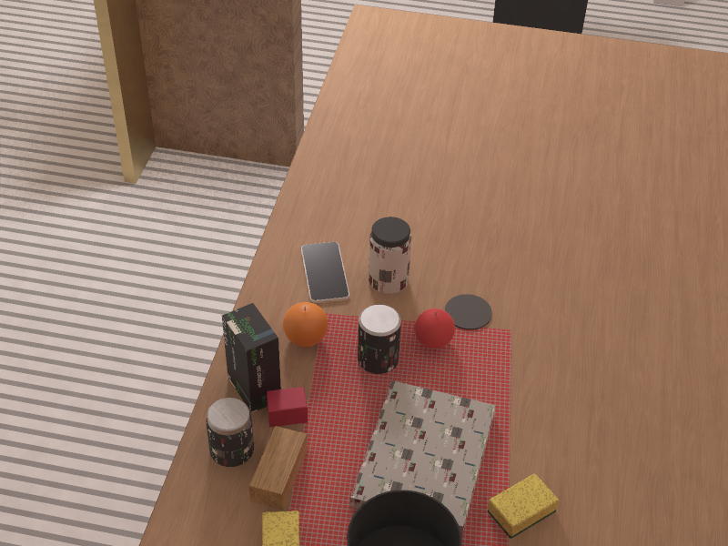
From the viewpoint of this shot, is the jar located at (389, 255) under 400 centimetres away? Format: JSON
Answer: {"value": true}
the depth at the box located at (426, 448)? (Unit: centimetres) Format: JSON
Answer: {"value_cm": 186}
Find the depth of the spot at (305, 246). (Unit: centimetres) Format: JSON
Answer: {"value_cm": 222}
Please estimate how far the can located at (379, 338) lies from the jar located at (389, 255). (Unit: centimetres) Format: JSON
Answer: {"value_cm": 20}
